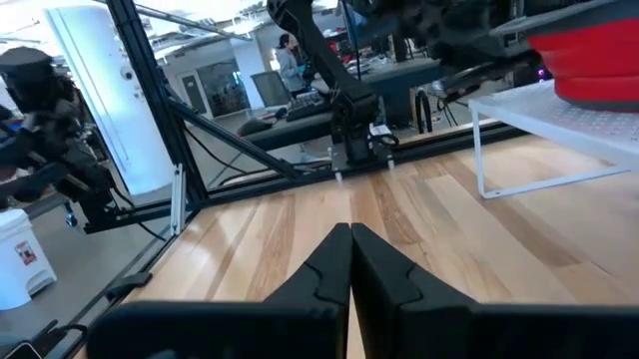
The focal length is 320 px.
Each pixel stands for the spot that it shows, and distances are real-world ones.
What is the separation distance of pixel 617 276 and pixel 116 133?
12.654ft

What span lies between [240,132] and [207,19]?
10.994 feet

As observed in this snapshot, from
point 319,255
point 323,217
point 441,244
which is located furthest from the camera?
point 323,217

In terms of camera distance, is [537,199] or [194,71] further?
[194,71]

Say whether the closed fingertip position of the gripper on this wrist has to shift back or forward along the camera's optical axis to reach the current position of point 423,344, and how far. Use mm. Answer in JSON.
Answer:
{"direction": "back", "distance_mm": 60}

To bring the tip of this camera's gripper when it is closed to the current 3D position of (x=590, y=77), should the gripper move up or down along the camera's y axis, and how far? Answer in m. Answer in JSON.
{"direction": "up", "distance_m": 0.097}

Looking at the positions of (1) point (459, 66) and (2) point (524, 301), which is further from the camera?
(1) point (459, 66)

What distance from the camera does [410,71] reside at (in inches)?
41.14

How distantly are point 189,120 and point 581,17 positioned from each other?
60.7cm

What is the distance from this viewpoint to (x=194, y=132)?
681 mm

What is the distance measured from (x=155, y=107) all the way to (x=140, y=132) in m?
3.106

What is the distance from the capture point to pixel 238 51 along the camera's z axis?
3788mm

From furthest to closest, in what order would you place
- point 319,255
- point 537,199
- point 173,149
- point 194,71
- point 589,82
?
point 194,71, point 173,149, point 537,199, point 589,82, point 319,255

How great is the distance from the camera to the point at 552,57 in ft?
0.846

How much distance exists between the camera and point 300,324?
3.6 cm

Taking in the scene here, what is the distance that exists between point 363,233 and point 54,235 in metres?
4.167

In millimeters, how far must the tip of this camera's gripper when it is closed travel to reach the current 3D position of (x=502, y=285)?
254

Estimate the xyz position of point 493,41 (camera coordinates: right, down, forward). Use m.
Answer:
(0.185, -0.150, 0.346)

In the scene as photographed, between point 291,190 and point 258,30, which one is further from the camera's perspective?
point 258,30

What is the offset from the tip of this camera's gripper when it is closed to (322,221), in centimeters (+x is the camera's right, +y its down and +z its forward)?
(-0.8, 4.4, 39.5)

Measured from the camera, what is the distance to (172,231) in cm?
59.5

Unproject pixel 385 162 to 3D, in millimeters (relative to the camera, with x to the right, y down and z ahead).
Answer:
(128, -38, 644)

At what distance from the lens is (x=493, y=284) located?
0.978ft

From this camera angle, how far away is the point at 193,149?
0.672 metres

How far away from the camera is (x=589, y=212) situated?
361 mm

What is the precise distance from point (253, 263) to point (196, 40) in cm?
396.7

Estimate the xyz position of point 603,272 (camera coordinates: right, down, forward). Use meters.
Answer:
(0.245, 0.079, 0.280)
